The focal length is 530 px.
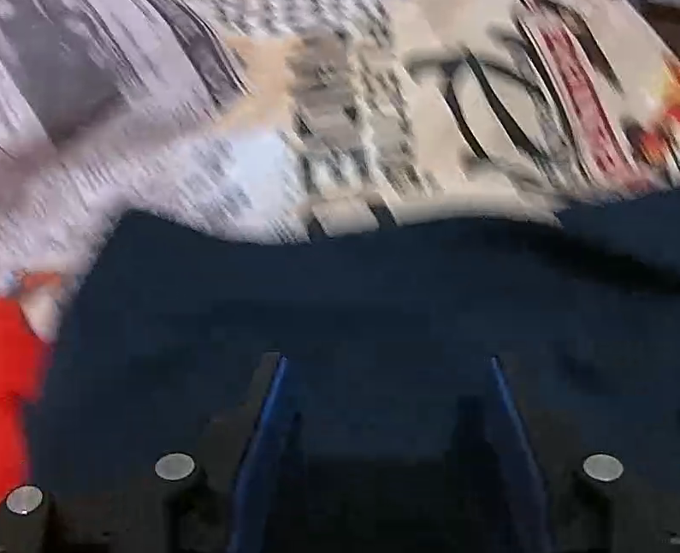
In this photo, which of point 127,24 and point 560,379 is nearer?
point 560,379

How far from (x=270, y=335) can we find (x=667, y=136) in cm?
37.1

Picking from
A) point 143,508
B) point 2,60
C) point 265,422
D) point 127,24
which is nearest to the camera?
point 143,508

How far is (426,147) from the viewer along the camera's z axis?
0.303 m

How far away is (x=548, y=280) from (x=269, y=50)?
0.831 ft

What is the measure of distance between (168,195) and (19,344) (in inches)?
5.14

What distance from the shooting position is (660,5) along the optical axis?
141.7cm

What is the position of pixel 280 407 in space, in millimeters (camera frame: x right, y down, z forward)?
(-13, 28, 110)

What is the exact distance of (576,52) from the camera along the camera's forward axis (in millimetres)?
348

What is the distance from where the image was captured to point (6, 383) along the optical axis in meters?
0.186

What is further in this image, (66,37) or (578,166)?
(578,166)

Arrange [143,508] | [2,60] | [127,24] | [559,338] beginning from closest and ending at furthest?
[143,508], [559,338], [2,60], [127,24]

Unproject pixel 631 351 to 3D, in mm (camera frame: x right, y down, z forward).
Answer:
(111, 31, 179)

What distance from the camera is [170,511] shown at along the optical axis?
0.071 metres

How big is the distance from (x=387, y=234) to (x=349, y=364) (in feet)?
0.181

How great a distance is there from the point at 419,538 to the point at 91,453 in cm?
9.9

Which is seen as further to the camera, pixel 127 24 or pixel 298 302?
pixel 127 24

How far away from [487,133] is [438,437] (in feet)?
0.706

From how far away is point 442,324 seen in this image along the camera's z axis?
177 millimetres

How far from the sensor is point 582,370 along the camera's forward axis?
17.4cm

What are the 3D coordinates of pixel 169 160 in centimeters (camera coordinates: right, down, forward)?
(-10.7, -7.0, 30.9)

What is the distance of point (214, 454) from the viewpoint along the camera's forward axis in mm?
87

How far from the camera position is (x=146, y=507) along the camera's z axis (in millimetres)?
72
